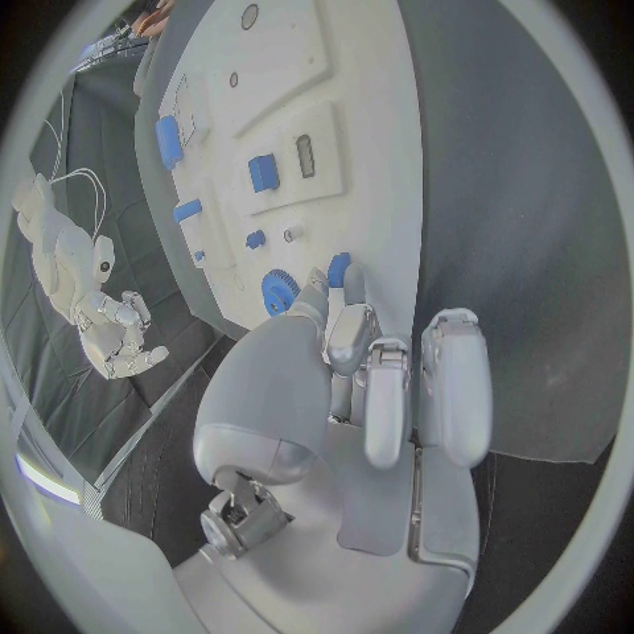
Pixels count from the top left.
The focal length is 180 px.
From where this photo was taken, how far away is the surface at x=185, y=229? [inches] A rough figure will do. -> Approximately 10 in.
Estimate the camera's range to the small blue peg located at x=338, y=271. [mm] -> Approximately 130 mm.
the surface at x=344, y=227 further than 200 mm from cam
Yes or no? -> No.
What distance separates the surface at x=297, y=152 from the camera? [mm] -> Approximately 108 mm.
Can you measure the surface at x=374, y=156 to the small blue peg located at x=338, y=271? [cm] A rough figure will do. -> Approximately 7 cm.
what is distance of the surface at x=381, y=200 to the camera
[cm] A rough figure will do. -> Approximately 10 cm.
